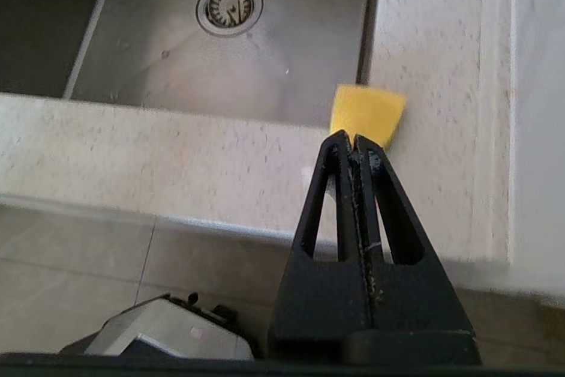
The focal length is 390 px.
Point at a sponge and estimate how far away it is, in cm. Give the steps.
Location: (369, 109)
Opposite edges: (332, 107), (398, 124)
Apparent size = sqrt((398 - 332)**2 + (124 - 107)**2) = 68 px
True size ~ 6.2 cm
Distance = focal length * true size / apparent size = 390 * 6.2 / 68 = 35.6 cm
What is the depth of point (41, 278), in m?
1.170
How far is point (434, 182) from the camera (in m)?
0.338
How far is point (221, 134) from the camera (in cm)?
36.3
